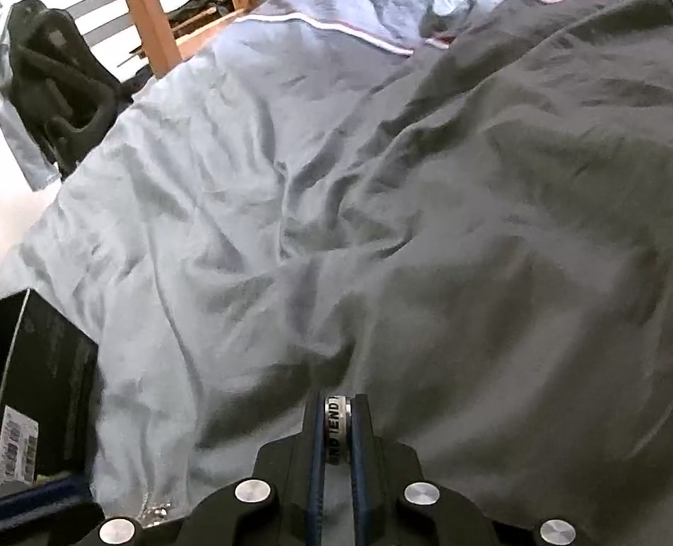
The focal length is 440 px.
Camera distance of the spot at (x=400, y=369)?
(A) 46 centimetres (B) 84 centimetres (C) 14 centimetres (D) 26 centimetres
Answer:
(C)
Along the viewing direction, how far away is the spot at (x=176, y=254)?
(A) 13 centimetres (B) 23 centimetres (C) 70 centimetres (D) 40 centimetres
Answer:
(B)
farther from camera: the spot at (x=326, y=164) or the spot at (x=364, y=100)?
(A) the spot at (x=364, y=100) (B) the spot at (x=326, y=164)
Answer:
(A)
What distance separates the spot at (x=326, y=164) from the spot at (x=11, y=508)?
(A) 36 centimetres (B) 25 centimetres (C) 51 centimetres
Answer:
(B)
So how far away from us is the spot at (x=311, y=411) in this picture?
(A) 11 centimetres (B) 7 centimetres
Answer:
(A)
Can you see whether the spot at (x=259, y=171) or the spot at (x=11, y=508) is farther from the camera?
(A) the spot at (x=259, y=171) (B) the spot at (x=11, y=508)
Answer:
(A)
